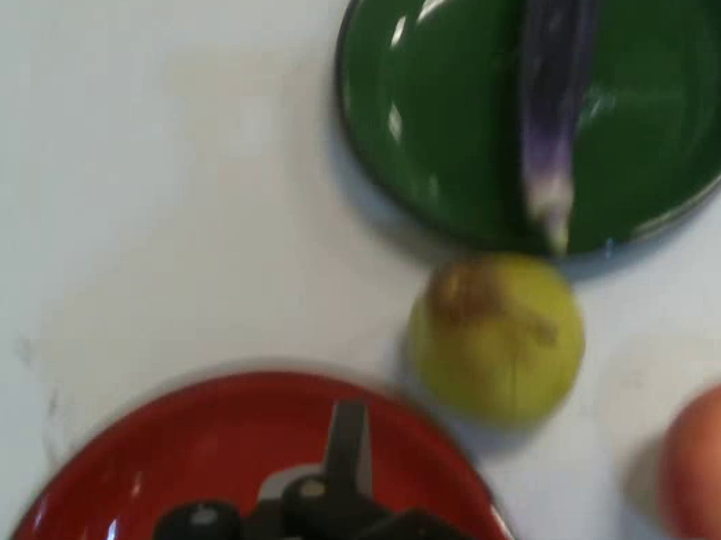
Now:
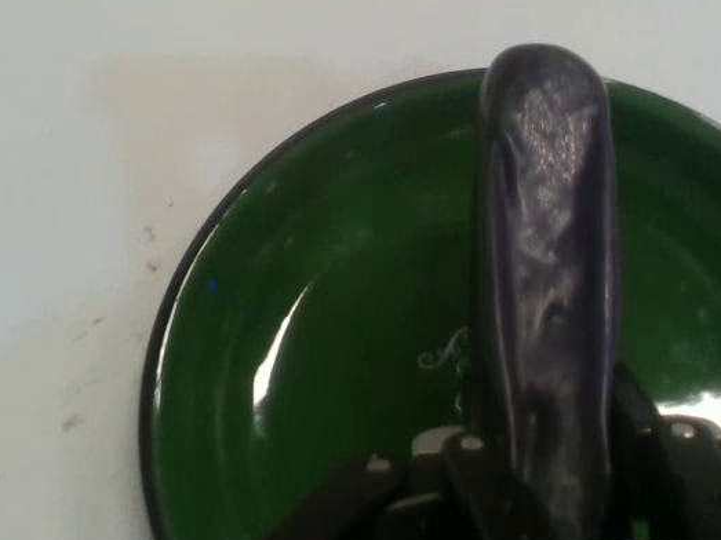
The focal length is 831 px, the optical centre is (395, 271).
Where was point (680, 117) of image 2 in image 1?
out of view
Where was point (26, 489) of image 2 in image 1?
[254, 125]
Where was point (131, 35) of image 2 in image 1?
out of view
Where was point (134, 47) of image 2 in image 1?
out of view
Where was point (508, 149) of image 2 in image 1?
out of view
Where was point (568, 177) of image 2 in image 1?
out of view
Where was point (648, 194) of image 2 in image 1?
out of view
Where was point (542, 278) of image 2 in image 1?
out of view
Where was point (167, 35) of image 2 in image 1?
out of view
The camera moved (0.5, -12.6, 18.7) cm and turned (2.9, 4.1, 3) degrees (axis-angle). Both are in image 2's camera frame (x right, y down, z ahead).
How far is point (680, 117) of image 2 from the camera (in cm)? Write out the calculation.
In image 1: out of view, so can't triangulate
Estimated depth ~ 27.8 cm
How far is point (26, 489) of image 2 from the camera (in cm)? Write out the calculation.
In image 1: (254, 125)
Lens distortion: small
With the camera's turn undone = (254, 125) rotated by (-2.9, -4.1, -3) degrees = (187, 175)
Disparity in y = 175 - 489 = -314 px
Pixels from centre = 175 - 271 = -96 px
Depth = (focal length * move down - pixels from centre * move ahead) / disparity = (831 * (-12.6) - (-96) * 18.7) / (-314) = (-10470.6 - (-1795.2)) / (-314) = -8675.4 / (-314) = 27.6 cm
